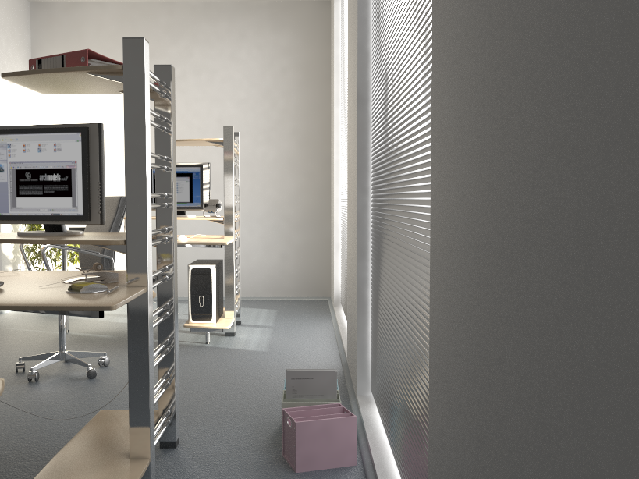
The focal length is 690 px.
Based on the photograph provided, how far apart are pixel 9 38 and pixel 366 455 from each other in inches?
215

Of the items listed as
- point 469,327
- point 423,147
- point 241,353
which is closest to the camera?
point 469,327

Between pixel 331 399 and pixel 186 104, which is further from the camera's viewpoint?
pixel 186 104

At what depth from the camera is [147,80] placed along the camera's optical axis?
7.64 feet

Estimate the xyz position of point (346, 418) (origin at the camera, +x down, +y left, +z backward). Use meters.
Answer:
(0.68, -0.10, -2.65)

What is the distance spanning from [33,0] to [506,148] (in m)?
7.00

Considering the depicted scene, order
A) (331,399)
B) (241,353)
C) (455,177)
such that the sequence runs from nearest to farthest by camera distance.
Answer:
(455,177) → (331,399) → (241,353)

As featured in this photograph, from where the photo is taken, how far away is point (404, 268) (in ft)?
7.40

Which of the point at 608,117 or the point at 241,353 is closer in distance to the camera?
the point at 608,117

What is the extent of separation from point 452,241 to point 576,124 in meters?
0.55

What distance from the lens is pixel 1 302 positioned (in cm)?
197

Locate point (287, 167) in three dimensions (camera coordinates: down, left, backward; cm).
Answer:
(-73, 32, -696)

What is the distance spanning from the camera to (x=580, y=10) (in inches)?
25.0

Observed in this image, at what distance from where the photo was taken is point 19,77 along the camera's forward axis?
7.93ft

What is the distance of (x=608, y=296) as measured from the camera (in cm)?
58

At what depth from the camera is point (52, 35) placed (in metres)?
6.83

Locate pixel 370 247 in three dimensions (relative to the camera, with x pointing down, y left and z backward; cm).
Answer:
(4, -25, -341)

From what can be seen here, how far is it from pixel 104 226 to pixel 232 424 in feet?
5.13

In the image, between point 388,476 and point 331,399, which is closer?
point 388,476

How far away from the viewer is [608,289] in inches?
22.8

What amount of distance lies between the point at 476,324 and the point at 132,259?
1.56m

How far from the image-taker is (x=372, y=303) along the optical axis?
3345 mm

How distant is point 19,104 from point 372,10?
4506mm
